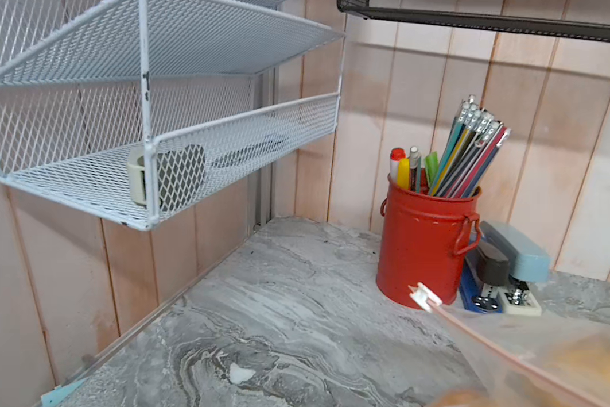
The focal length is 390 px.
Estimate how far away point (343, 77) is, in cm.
49.9
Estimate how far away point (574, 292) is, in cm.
45.2
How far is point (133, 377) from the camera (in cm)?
28.8
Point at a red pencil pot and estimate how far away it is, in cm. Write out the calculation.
Pixel: (428, 223)
Edges: (381, 241), (471, 250)
Apparent size = sqrt((471 - 381)^2 + (250 - 241)^2) = 90 px
Real size: about 8.7 cm
Distance from the camera = focal length * real size / apparent size = 390 * 8.7 / 90 = 37.7 cm
